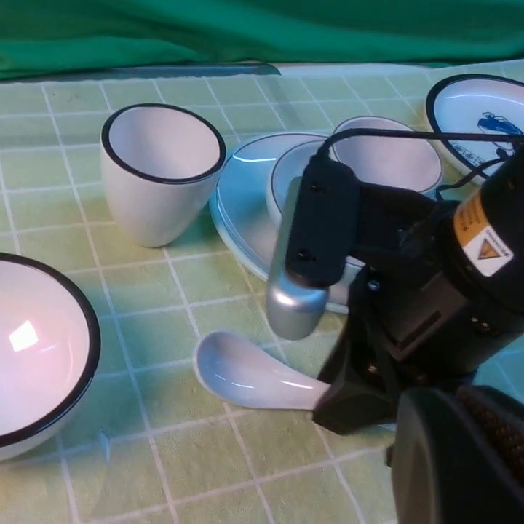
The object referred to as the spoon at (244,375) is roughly 7.3 cm long.
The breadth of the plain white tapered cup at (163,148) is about 7.2 cm.
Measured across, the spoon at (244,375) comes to 3.3 cm.
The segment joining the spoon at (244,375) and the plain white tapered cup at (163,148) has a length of 16.1 cm.
